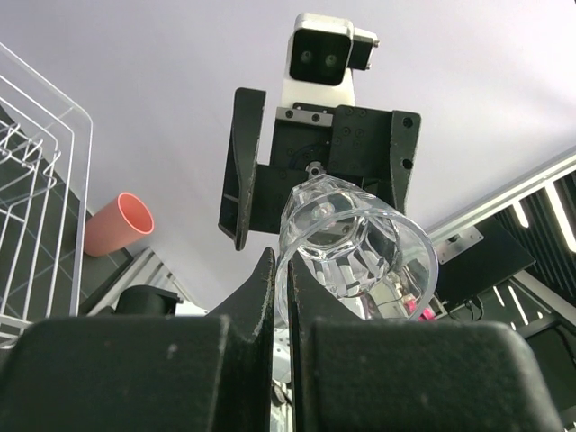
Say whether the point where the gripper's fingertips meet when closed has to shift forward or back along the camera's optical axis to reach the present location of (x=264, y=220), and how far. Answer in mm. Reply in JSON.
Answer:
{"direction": "forward", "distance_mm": 116}

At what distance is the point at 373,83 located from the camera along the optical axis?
0.641 meters

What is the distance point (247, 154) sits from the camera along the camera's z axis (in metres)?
0.226

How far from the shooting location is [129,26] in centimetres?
60.8

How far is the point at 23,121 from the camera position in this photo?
1.994ft

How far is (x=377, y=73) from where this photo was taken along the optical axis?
635 mm

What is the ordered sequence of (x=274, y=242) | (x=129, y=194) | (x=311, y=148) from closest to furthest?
(x=311, y=148), (x=129, y=194), (x=274, y=242)

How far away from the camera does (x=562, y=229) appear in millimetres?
3388

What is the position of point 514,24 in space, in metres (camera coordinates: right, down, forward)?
(0.393, -0.337, 0.609)

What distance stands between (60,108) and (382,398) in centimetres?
79.0

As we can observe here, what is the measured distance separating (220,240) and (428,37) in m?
0.549

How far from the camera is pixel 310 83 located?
27.7 cm

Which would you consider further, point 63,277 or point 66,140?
point 66,140

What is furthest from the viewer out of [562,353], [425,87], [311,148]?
[562,353]

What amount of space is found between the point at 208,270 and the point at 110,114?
0.364m

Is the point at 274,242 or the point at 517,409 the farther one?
the point at 274,242

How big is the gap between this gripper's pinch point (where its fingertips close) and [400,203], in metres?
0.102

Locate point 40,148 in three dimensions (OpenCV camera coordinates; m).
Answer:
(-0.430, -0.121, 0.603)

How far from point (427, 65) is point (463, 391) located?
70.6 centimetres

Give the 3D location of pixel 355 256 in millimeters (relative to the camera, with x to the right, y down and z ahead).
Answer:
(29, 17, 154)

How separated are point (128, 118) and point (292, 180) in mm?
524

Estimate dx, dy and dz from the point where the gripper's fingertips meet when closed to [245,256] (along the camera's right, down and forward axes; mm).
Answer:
(-90, 63, 608)

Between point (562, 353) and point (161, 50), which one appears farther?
point (562, 353)

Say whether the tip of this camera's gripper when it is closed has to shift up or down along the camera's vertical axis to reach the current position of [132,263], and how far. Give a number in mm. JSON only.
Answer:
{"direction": "down", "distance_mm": 69}

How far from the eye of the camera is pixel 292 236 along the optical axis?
0.130m

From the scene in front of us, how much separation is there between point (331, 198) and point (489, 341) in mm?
109

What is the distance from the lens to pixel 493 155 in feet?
2.248
